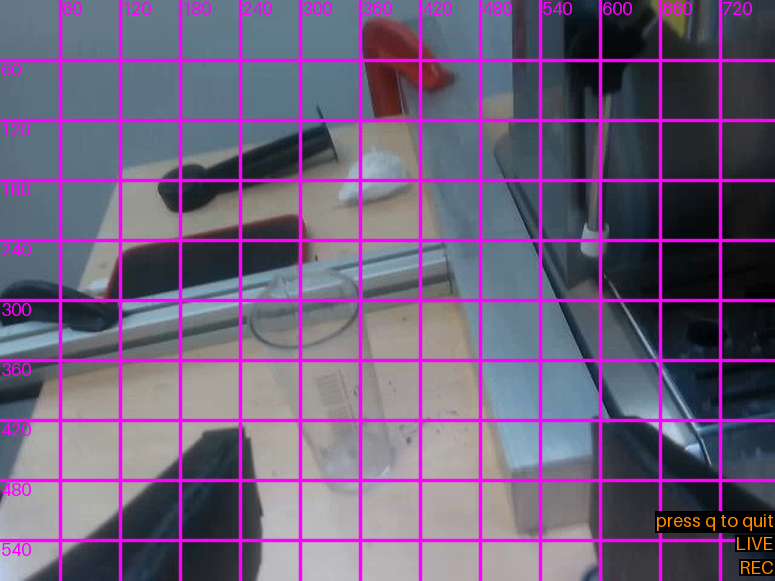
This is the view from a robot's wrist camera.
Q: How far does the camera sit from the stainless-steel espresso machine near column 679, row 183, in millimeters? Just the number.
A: 370
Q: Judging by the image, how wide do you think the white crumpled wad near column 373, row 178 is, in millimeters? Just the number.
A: 53
